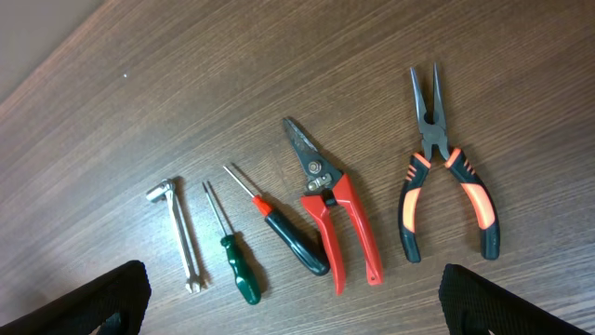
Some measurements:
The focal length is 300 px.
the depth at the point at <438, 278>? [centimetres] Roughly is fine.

26 cm

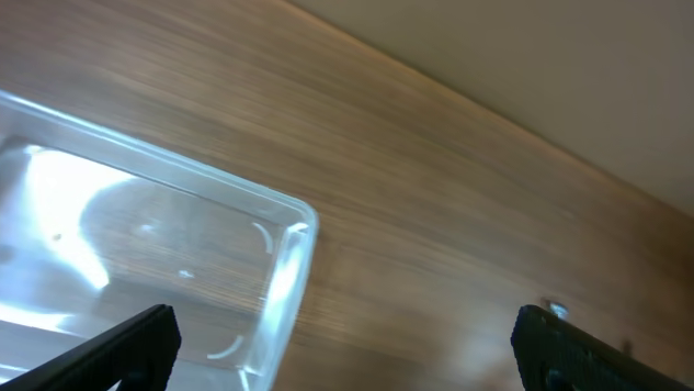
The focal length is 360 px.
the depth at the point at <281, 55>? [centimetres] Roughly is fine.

46 cm

